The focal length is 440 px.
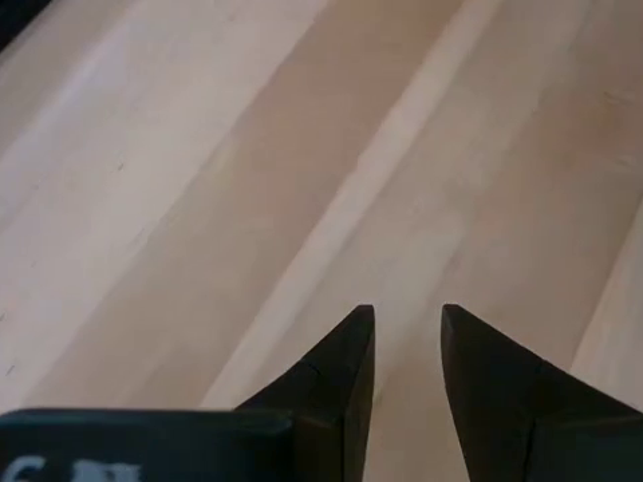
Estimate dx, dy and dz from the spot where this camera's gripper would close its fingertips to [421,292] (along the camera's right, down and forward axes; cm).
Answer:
(1.1, -0.3, 3.0)

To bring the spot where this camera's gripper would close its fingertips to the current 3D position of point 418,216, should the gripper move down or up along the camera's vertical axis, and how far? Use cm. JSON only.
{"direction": "up", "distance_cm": 2.9}

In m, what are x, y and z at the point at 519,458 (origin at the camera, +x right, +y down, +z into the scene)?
(0.029, 0.032, 0.060)

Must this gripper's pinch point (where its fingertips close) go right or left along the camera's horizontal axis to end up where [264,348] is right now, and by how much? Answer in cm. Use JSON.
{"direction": "left", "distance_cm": 3.9}

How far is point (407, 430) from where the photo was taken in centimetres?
12.6

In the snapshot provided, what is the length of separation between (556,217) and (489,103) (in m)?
0.05

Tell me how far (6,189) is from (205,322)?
8.8cm

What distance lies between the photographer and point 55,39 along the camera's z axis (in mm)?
180

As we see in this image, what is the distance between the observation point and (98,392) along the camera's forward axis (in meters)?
0.14

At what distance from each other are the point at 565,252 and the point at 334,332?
0.309 ft

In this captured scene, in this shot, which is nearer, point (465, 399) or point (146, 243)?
point (465, 399)

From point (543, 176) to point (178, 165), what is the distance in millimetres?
129

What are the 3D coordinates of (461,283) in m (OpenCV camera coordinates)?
(0.046, 0.014, 0.137)

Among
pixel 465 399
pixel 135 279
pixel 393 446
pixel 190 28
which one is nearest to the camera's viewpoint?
pixel 465 399

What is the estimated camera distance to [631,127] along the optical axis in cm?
14.7

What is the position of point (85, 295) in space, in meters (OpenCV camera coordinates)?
(-0.076, 0.018, 0.148)

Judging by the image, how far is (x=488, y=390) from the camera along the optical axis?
0.231 ft

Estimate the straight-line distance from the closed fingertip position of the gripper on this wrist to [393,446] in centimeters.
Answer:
4.4

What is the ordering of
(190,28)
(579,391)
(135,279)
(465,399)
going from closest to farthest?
1. (579,391)
2. (465,399)
3. (135,279)
4. (190,28)

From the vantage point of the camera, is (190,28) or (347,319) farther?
(190,28)

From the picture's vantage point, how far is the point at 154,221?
15.3 cm

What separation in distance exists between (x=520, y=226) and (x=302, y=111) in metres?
0.09

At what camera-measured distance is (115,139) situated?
0.539ft

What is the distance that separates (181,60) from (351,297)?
4.44 inches

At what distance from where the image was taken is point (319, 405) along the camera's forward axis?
0.06m

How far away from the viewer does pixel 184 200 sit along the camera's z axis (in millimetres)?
155

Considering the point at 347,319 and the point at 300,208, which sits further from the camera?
the point at 300,208
